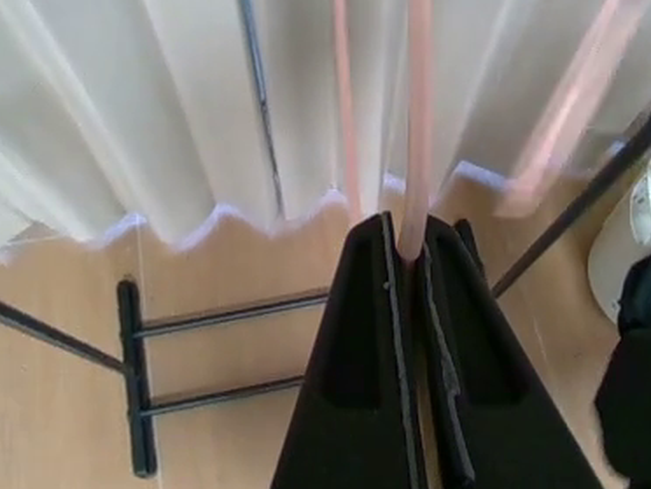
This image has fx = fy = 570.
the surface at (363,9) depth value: 72.6 cm
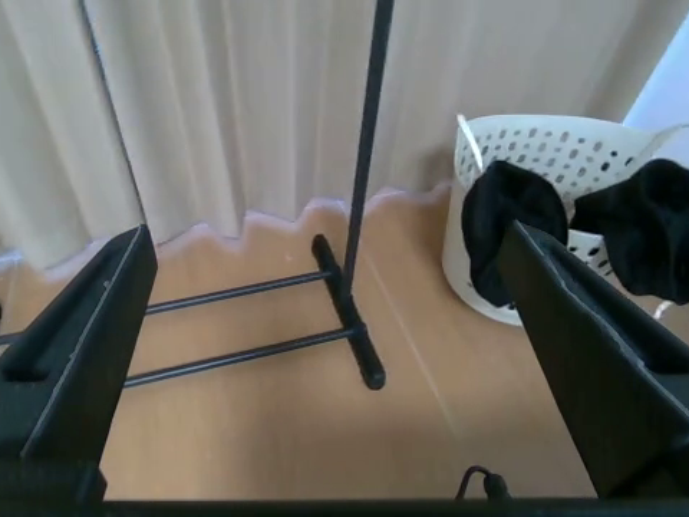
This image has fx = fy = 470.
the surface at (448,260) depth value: 107.0 cm
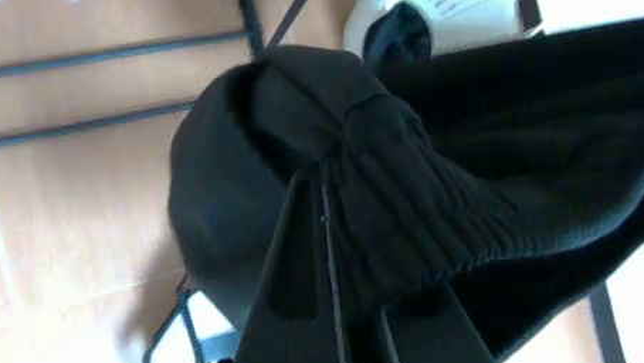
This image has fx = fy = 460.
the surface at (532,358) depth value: 147.4 cm
